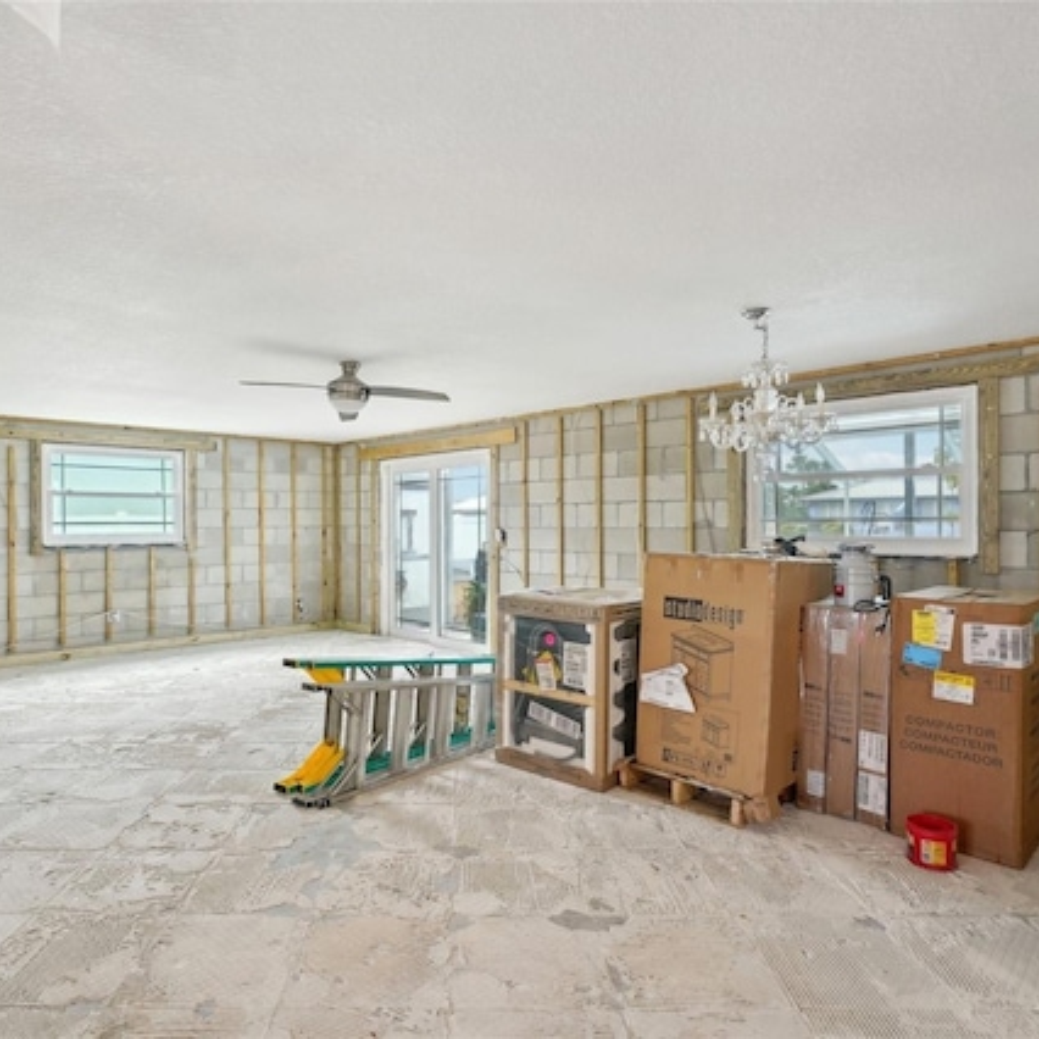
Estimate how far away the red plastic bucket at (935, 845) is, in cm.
281.1
